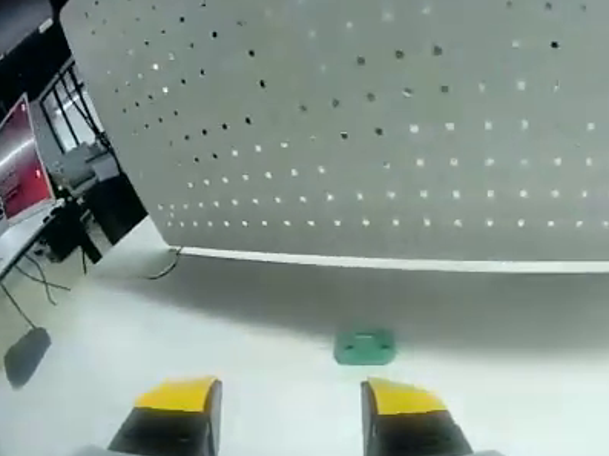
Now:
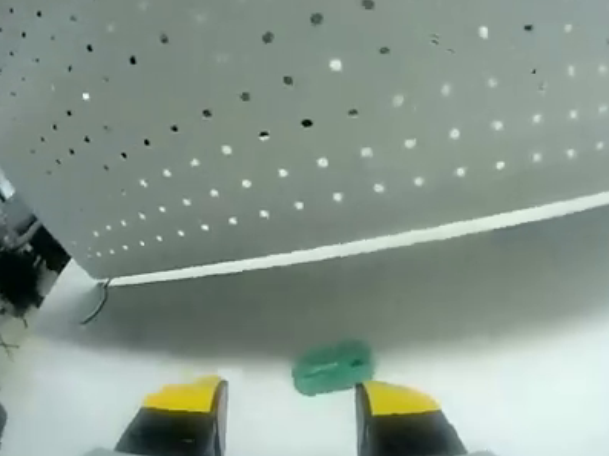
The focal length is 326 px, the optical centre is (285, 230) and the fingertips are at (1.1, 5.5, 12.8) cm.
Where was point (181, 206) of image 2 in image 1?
[269, 201]
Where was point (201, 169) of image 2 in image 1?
[293, 175]
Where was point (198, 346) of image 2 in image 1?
[256, 314]
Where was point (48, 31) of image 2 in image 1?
[175, 12]
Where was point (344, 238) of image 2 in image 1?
[392, 254]
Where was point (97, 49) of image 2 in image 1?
[219, 37]
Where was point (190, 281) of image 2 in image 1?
[256, 263]
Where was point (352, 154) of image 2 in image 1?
[411, 190]
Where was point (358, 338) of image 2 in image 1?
[387, 329]
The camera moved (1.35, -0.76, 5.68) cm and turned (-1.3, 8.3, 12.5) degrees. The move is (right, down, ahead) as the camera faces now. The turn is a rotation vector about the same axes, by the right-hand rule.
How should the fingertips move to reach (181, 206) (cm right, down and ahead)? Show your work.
Same point in image 1: (269, 201)
Lens distortion: too large to triangulate
Depth ≈ 23.0 cm
Right of the camera ≈ -7.7 cm
Down from the camera ≈ -1.7 cm
Offset = (right, down, depth) - fingertips = (-7.7, -1.7, 23.0) - (1.1, 5.5, 12.8) = (-8.8, -7.2, 10.2) cm
Is that point where the fingertips would close? no
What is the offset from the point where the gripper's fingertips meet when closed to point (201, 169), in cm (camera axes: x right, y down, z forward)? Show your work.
Same point in image 1: (293, 175)
Lens distortion: too large to triangulate
Depth ≈ 20.2 cm
Right of the camera ≈ -5.4 cm
Down from the camera ≈ -3.9 cm
Offset = (right, down, depth) - fingertips = (-5.4, -3.9, 20.2) - (1.1, 5.5, 12.8) = (-6.5, -9.4, 7.4) cm
Is that point where the fingertips would close? no
